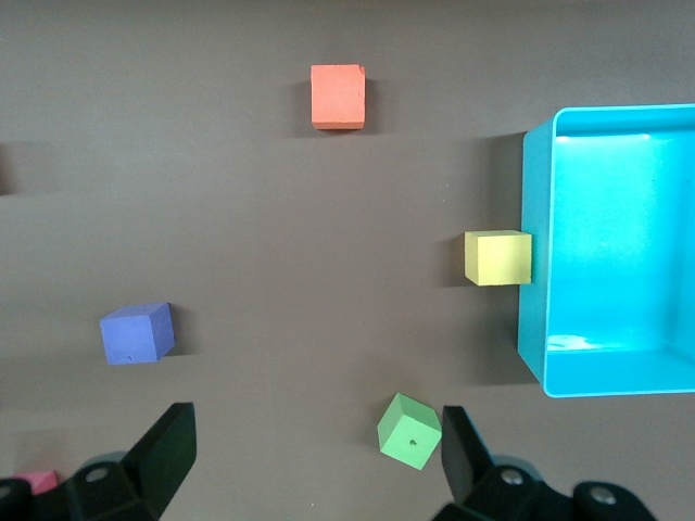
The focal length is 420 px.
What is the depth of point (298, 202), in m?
0.540
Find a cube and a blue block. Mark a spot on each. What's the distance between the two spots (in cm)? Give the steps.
Cube: pixel (497, 255), depth ≈ 49.3 cm
Blue block: pixel (136, 331), depth ≈ 50.8 cm
Offset in the image plane ≈ 44.3 cm
Depth offset = 50.8 − 49.3 = 1.5 cm
Distance = √(offset in the image plane² + depth offset²) = √(44.3² + 1.5²) = 44.3 cm
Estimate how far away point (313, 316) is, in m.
0.566
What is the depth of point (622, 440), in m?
0.600
